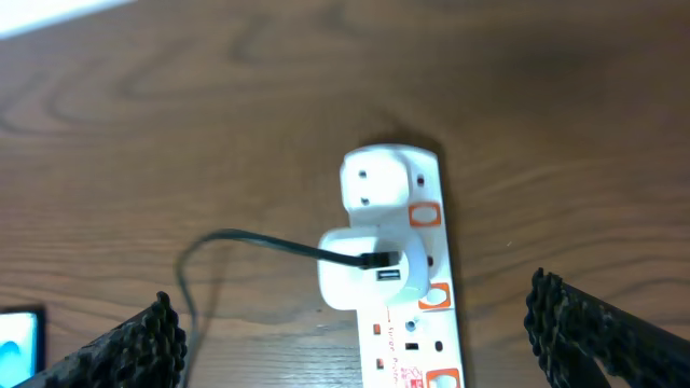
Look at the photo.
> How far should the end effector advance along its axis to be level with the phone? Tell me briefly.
The phone: 7.5 in.
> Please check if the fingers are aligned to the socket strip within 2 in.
Nope
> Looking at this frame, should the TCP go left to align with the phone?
Yep
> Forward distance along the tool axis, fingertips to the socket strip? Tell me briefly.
3.8 in more.
